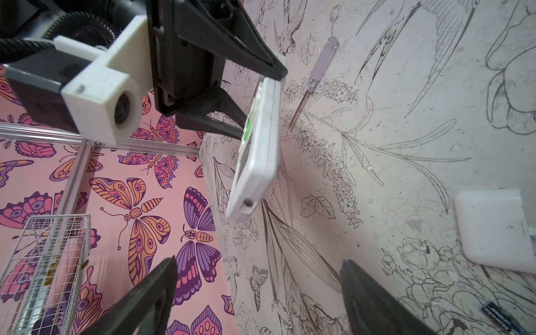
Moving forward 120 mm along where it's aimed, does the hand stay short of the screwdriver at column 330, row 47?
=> yes
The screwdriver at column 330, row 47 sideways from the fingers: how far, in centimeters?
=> right: 11.2 cm
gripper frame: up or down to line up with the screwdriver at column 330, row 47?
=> up
